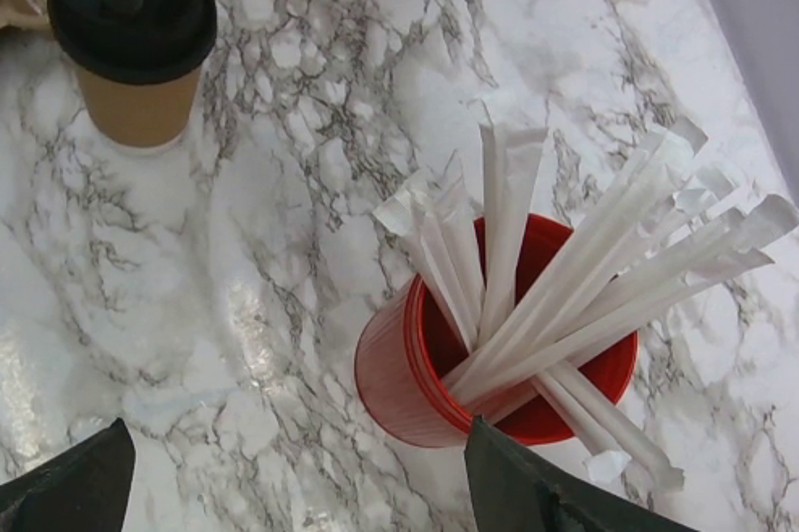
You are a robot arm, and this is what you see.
How far are you from the coffee @ (135, 57)? Measure from the fingertips. Measure in inches. Format: JSON
=> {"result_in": 10.8}
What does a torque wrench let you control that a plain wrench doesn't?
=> It lets you control how much turning force you put on a bolt or nut.
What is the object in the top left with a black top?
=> A takeaway cup with a lid
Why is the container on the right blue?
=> It isn't blue; it's red
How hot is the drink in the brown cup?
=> Can't tell from the photo
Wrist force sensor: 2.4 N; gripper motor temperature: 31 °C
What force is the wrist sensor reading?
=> 2.4 N
